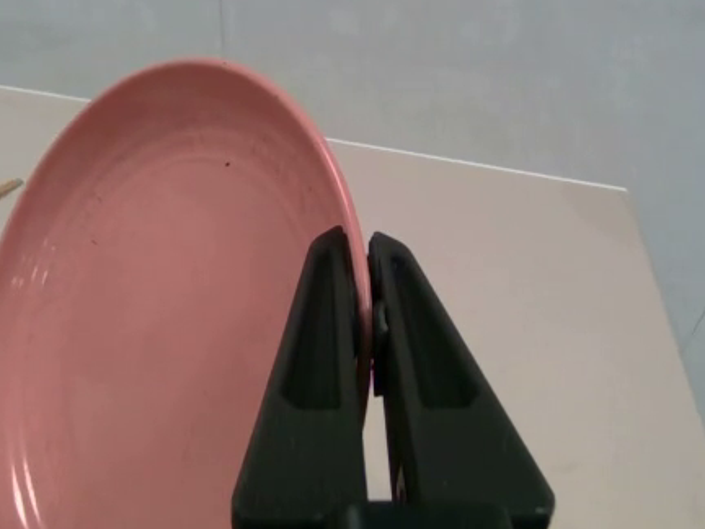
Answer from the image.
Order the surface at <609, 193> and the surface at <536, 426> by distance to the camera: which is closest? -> The surface at <536, 426>.
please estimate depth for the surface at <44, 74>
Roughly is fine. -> Approximately 955 millimeters.
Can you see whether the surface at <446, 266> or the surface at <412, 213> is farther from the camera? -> The surface at <412, 213>.
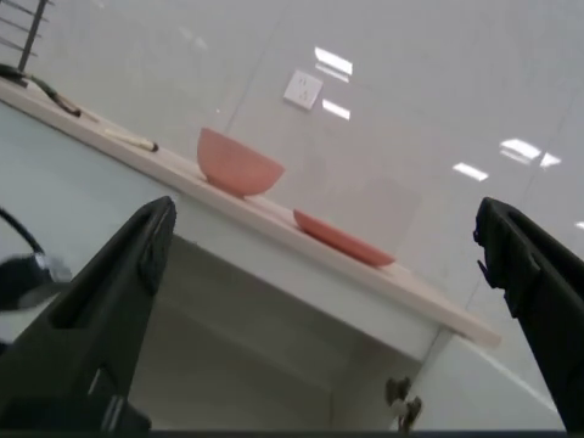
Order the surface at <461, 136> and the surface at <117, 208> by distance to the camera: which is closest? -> The surface at <117, 208>.
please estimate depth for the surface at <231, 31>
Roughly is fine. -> Approximately 1120 millimeters.
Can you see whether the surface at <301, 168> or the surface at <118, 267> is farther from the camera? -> The surface at <301, 168>.
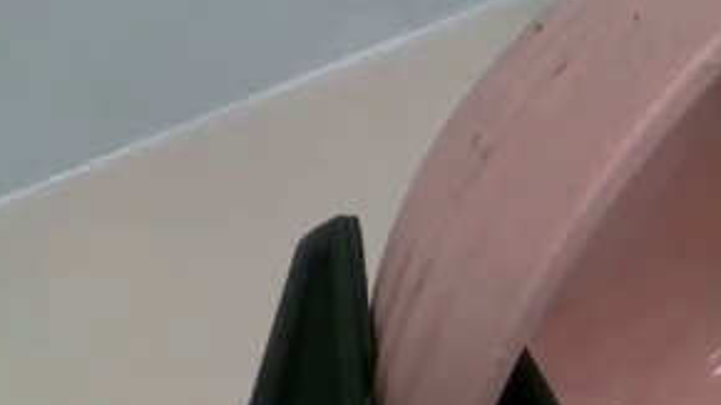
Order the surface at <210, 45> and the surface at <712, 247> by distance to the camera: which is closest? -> The surface at <712, 247>.
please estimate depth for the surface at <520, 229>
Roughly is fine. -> Approximately 72 millimeters.
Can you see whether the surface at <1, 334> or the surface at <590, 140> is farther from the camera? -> The surface at <1, 334>.
